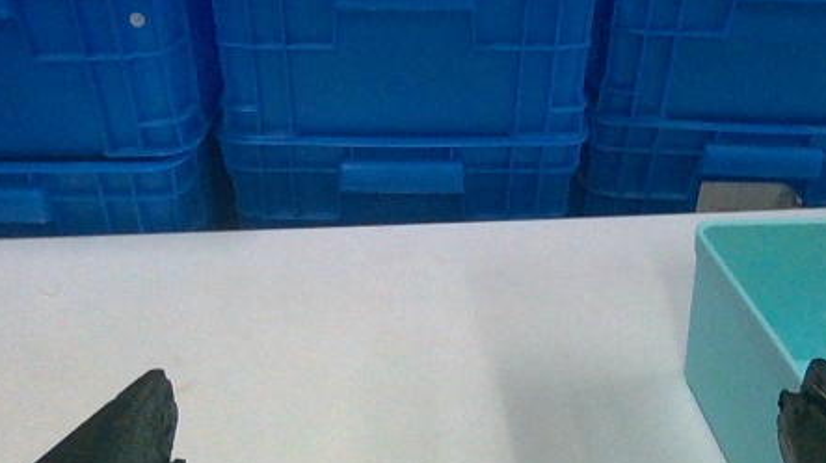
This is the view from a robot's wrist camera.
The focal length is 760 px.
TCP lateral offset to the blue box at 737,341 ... Right: 148 mm.
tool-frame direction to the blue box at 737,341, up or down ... Down.
